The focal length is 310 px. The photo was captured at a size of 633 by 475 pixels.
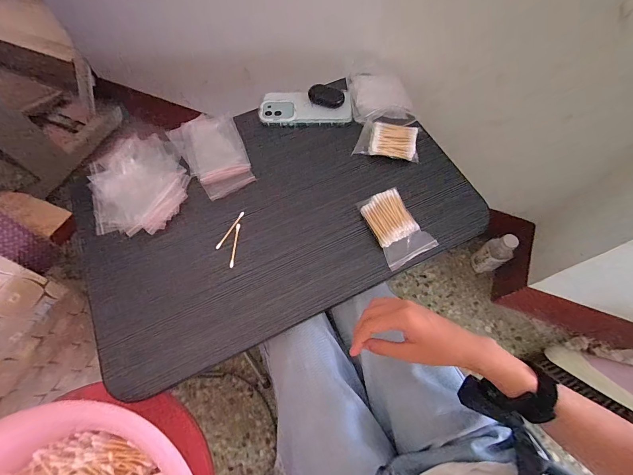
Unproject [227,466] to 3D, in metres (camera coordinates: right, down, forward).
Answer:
(-0.215, 0.554, 0.758)

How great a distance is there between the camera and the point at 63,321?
2.049 ft

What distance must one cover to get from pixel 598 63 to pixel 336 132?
0.42 m

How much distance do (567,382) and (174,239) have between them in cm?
98.7

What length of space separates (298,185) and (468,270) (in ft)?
2.21

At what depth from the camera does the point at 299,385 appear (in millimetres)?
420

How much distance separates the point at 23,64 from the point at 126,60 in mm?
802

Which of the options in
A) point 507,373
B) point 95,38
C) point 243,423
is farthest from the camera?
point 95,38

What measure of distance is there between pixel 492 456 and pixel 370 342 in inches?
8.55

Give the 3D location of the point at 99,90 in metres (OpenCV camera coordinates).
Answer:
(-0.777, -0.526, 1.118)

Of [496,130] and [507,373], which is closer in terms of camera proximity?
[507,373]

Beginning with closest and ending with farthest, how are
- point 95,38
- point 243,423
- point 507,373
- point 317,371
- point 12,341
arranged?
point 507,373
point 317,371
point 12,341
point 243,423
point 95,38

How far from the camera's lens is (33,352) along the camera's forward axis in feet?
1.89

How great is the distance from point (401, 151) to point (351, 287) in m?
0.24

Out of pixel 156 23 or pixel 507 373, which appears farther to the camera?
pixel 156 23

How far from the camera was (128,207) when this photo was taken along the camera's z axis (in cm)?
47.0

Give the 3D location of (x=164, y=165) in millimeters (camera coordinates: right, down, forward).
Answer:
(-247, -117, 506)

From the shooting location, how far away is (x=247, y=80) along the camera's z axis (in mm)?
822

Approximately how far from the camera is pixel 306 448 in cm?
39.4

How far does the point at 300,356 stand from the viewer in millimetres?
432

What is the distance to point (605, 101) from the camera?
0.49 m

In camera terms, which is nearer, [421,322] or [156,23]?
[421,322]

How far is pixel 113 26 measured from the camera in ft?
2.96
